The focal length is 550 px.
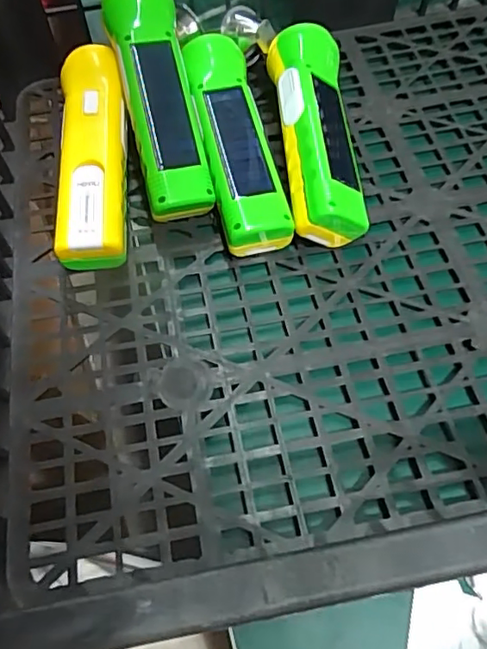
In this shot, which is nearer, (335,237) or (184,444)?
(184,444)

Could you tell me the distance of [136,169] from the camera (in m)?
0.385

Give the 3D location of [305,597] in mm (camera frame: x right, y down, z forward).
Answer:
(15, 69, 160)

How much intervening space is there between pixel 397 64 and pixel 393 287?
0.208m

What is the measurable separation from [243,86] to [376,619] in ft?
1.040

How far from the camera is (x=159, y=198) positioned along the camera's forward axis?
33.5 cm

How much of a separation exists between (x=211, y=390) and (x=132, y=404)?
4.4 centimetres

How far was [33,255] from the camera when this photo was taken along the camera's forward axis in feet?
1.153

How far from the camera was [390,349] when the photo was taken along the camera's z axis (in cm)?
33.1

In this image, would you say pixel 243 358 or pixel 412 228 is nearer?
pixel 243 358

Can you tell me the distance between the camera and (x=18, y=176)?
0.380 meters

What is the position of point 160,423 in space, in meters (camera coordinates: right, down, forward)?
(-0.046, 0.051, 0.308)

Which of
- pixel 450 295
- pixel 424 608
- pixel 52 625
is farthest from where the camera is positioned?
pixel 450 295

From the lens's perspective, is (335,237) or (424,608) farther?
(335,237)

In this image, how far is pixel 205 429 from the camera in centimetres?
30.7

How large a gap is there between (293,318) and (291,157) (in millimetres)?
104

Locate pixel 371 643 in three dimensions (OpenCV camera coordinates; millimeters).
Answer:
(56, 139, 280)

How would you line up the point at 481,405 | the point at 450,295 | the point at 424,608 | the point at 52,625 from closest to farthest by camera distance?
the point at 52,625 < the point at 424,608 < the point at 481,405 < the point at 450,295

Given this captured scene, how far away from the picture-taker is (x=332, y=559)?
0.163 meters

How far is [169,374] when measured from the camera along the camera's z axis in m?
0.320

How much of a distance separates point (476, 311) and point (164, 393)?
18.9cm

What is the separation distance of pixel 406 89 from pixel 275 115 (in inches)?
4.18

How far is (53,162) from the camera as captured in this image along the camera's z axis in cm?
38.5
